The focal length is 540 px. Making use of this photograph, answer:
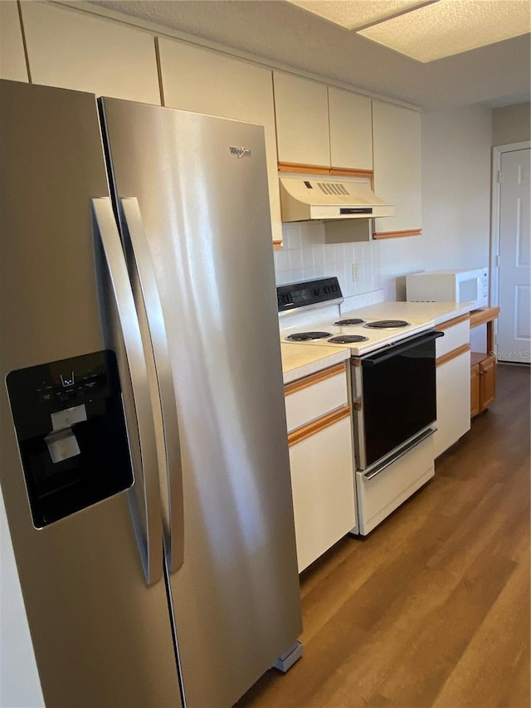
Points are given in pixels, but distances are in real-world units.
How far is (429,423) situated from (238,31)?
2.08 meters

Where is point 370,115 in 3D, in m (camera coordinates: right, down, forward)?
(0.59, -1.33, 3.01)

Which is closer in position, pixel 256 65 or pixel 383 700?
pixel 383 700

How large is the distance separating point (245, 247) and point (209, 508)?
0.72 metres

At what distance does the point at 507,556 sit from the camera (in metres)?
2.37

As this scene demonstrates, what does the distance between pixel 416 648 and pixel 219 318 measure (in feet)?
4.53

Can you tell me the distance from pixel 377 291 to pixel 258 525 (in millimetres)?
2443

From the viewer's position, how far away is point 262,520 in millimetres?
1633

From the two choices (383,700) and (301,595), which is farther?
(301,595)

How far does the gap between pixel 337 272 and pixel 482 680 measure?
2.23 m

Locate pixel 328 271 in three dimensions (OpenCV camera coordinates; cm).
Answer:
(38, -49, 324)

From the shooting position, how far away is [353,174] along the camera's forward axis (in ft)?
9.58

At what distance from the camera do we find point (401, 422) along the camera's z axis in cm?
265

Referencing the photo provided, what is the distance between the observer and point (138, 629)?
1294 millimetres

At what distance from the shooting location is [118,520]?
4.05 feet

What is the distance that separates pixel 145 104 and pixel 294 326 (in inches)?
71.7

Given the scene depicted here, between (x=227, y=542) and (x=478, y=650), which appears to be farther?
(x=478, y=650)

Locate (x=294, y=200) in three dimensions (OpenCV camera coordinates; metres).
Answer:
(0.13, -0.69, 2.40)

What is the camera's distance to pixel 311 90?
256cm

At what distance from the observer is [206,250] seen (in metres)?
1.37

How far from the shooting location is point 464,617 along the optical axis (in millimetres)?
2018

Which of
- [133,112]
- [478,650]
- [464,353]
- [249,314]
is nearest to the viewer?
[133,112]

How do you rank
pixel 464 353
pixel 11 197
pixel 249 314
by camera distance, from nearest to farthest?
pixel 11 197, pixel 249 314, pixel 464 353
